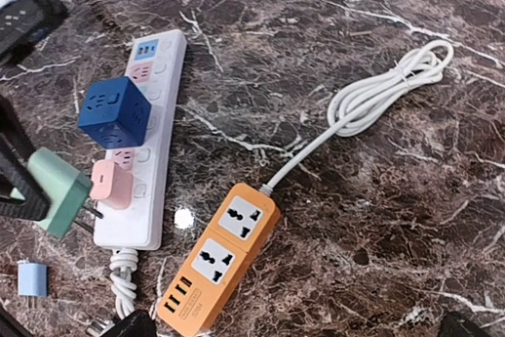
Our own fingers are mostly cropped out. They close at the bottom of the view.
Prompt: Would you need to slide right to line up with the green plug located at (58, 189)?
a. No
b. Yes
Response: a.

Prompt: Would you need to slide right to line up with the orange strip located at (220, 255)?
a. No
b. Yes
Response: a.

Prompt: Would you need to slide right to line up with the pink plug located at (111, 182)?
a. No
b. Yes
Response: a.

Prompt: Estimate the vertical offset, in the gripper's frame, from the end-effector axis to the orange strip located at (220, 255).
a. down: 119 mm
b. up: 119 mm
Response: a.

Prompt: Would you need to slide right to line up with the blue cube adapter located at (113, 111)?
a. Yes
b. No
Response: b.

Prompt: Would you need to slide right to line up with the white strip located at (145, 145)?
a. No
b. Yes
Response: a.

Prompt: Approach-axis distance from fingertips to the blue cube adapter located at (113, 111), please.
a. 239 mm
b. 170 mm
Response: a.

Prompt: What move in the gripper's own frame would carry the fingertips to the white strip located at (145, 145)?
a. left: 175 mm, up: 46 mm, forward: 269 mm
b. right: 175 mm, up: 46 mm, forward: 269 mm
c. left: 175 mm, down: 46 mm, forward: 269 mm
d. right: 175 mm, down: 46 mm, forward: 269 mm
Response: c.

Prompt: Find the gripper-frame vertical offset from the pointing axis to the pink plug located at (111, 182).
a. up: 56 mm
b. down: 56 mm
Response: b.

